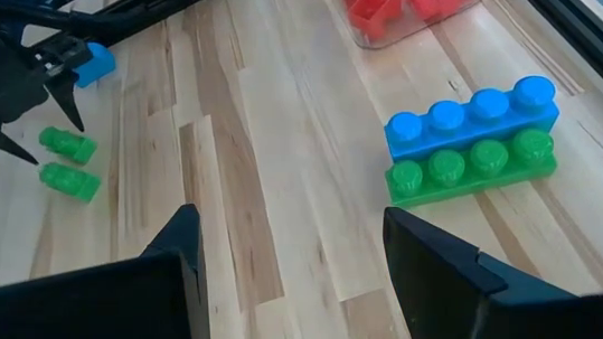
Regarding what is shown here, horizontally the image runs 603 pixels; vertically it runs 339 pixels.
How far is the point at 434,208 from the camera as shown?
0.308 m

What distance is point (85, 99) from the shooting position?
53.6 centimetres

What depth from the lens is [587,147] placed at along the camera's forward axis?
0.288m

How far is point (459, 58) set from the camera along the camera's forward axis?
35.9 centimetres

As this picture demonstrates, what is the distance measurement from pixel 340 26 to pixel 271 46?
9.0 centimetres

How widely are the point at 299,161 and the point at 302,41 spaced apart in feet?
0.538

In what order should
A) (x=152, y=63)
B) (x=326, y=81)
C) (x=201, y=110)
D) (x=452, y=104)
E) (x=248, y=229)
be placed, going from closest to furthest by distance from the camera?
(x=452, y=104) → (x=248, y=229) → (x=326, y=81) → (x=201, y=110) → (x=152, y=63)

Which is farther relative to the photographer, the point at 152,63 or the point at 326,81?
the point at 152,63

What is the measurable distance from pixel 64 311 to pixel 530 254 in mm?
306

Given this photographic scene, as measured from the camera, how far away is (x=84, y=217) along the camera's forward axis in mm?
434

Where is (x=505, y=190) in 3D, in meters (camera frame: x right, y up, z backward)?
(0.166, -0.017, -0.295)

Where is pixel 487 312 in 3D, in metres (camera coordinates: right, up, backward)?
(0.031, -0.024, -0.060)

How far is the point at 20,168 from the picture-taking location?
515 mm

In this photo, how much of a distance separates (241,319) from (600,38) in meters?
0.398

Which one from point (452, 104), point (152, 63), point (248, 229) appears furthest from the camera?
point (152, 63)

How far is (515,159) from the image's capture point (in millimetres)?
275

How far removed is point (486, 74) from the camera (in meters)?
0.343

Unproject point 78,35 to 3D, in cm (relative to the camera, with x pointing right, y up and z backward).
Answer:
(-34.5, 20.8, -54.9)

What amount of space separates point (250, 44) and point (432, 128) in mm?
284

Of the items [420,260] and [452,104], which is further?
[452,104]

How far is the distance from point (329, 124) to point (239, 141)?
0.103 m

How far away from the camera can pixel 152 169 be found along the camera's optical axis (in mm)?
431

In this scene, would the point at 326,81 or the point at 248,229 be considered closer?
the point at 248,229
